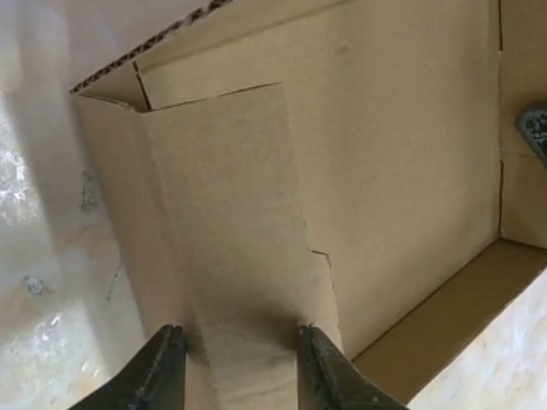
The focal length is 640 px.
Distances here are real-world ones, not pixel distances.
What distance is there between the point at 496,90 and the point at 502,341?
0.456 feet

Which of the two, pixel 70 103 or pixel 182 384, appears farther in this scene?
pixel 70 103

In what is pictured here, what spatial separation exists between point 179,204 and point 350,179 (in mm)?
108

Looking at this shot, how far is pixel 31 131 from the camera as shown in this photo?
0.14 m

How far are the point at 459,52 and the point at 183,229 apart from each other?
171 mm

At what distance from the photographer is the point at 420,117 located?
25.0cm

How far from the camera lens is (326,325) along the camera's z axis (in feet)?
0.51

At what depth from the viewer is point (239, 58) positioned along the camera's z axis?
180mm

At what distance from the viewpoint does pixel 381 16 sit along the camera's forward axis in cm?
22.2

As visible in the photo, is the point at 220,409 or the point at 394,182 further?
the point at 394,182

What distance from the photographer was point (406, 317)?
268 mm

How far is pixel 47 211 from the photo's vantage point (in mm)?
149

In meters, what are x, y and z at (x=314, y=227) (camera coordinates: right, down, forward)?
(0.014, 0.008, 0.217)

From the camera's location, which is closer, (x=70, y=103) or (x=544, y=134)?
(x=70, y=103)

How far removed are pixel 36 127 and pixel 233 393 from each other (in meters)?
0.08

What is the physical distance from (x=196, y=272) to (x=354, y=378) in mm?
43

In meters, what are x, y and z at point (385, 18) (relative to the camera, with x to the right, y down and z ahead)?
(0.038, -0.063, 0.224)

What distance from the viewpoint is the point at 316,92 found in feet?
0.68

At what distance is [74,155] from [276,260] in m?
0.06

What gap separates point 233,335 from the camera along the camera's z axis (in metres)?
0.14

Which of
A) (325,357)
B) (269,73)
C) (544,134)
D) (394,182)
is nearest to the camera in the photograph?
(325,357)

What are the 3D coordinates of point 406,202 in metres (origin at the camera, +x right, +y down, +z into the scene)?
(0.052, 0.000, 0.254)

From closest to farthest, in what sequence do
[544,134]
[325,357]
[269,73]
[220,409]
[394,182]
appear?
1. [325,357]
2. [220,409]
3. [269,73]
4. [394,182]
5. [544,134]
